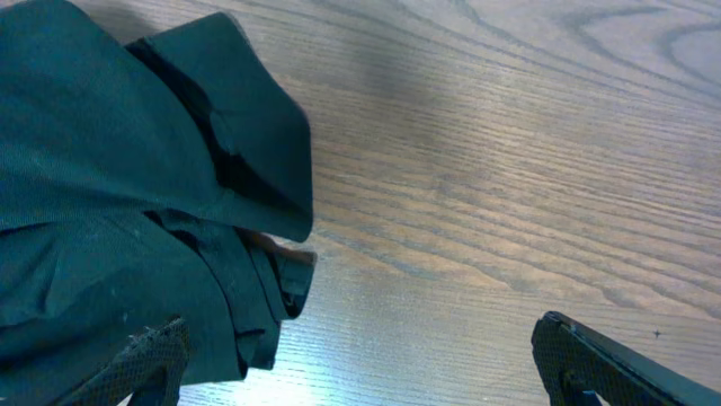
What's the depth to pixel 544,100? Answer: 12.7 inches
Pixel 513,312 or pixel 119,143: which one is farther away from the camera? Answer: pixel 513,312
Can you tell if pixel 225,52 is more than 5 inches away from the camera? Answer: yes
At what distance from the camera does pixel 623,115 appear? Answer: 12.9 inches
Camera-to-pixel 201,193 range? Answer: 8.9 inches
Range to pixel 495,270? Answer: 11.5 inches
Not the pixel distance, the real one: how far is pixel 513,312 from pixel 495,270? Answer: 1.4 inches
